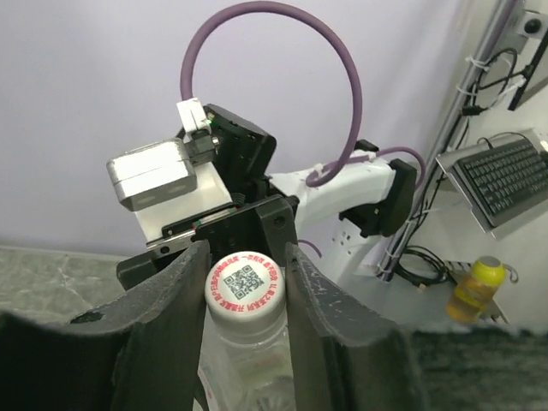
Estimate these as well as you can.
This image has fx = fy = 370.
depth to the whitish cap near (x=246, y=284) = 13 cm
